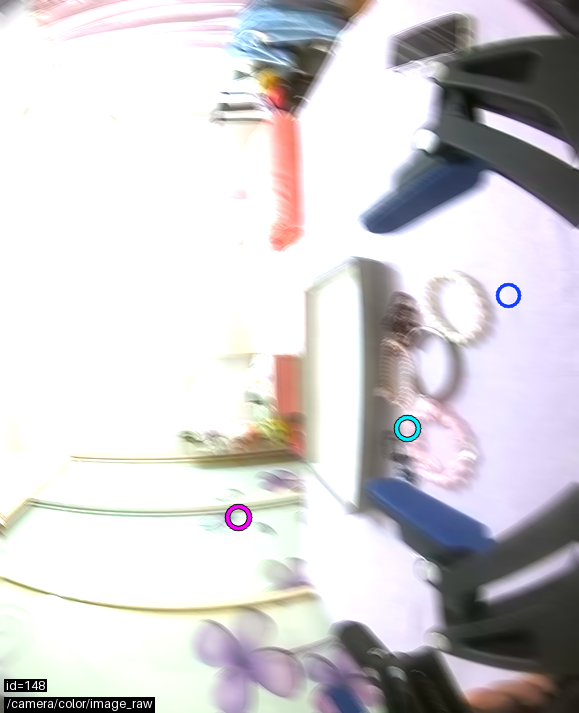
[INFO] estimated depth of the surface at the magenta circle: 1484 mm.
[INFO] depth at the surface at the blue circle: 167 mm.
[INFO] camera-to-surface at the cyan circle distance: 279 mm.
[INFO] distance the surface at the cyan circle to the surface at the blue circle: 167 mm.
